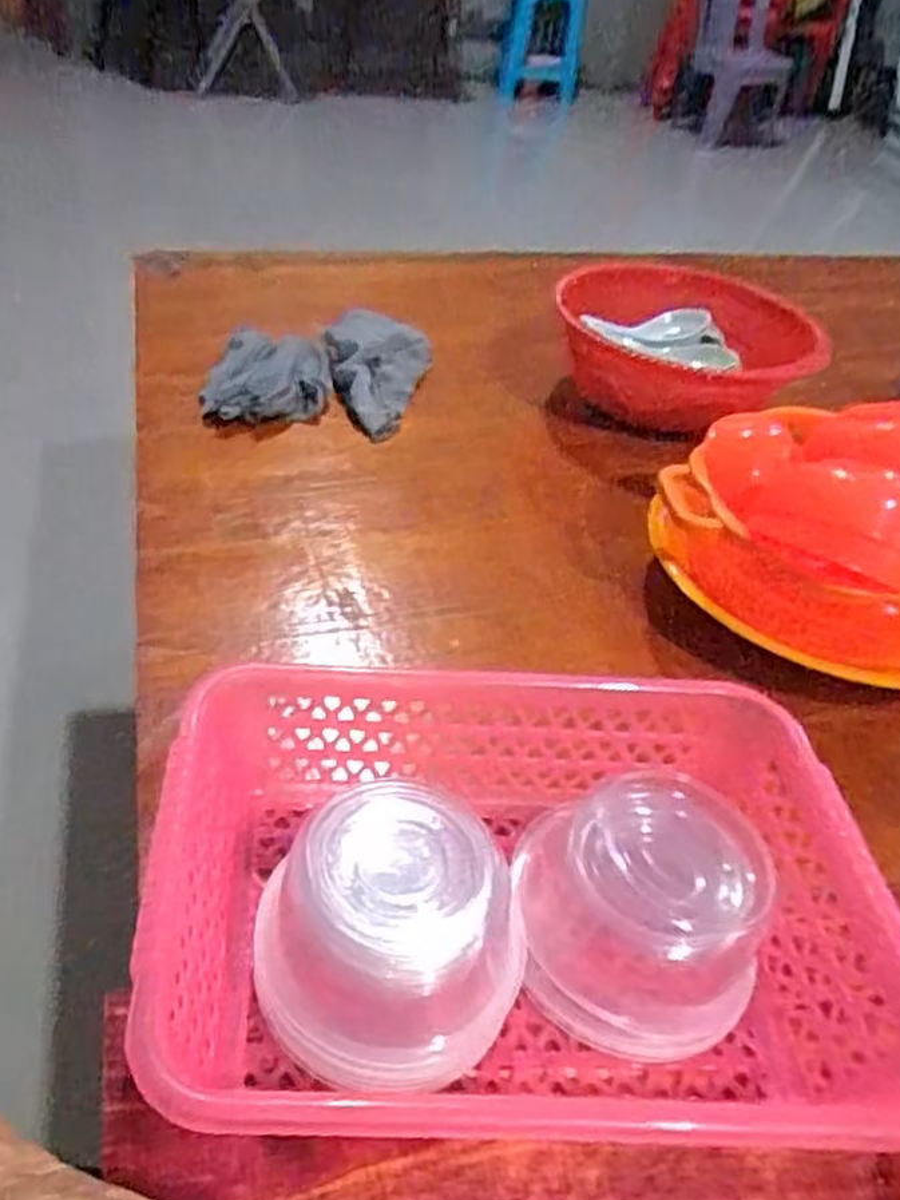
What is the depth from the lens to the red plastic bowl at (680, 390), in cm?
85.7
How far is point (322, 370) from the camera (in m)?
0.815
